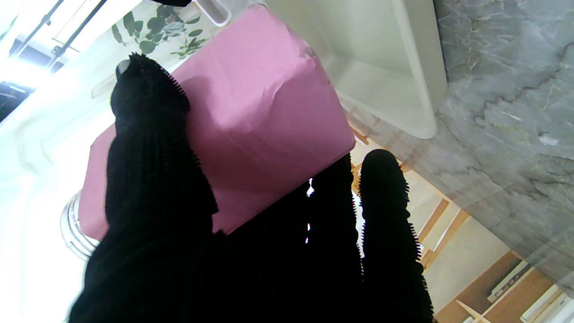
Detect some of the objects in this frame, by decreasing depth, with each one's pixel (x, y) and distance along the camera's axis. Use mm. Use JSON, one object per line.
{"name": "green leafy plant", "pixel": [167, 25], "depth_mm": 940}
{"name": "wooden shelf", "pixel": [508, 307], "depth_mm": 319}
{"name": "white plastic bin", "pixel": [384, 58], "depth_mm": 256}

